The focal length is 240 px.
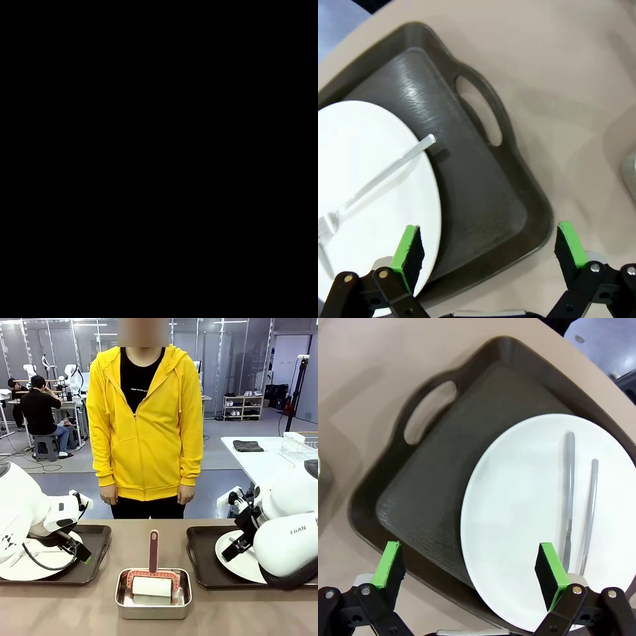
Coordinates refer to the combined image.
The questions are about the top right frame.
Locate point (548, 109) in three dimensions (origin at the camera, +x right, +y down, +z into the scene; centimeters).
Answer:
(7.4, -5.3, 24.1)

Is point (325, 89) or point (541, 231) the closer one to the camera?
point (541, 231)

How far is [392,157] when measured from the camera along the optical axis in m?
0.239

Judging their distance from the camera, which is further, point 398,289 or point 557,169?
point 557,169

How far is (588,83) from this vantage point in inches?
9.36

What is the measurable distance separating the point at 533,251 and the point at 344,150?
231 millimetres

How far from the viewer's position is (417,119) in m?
0.258

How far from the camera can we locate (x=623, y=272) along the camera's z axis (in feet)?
0.270

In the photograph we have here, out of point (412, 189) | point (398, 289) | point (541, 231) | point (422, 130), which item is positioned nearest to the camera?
point (398, 289)

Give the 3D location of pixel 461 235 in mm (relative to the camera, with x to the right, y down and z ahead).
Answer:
(-16, 77, 234)

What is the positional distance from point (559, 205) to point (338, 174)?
0.250 meters

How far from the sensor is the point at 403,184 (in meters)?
0.235

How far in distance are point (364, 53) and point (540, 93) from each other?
0.210 metres

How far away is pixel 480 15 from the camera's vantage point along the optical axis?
10.50 inches

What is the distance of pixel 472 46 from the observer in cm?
26.2

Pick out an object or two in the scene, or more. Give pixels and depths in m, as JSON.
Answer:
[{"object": "fork", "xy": [382, 176], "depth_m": 0.242}, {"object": "plate", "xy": [359, 184], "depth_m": 0.248}]

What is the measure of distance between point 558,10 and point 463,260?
0.314 meters

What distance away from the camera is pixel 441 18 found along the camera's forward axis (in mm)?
274
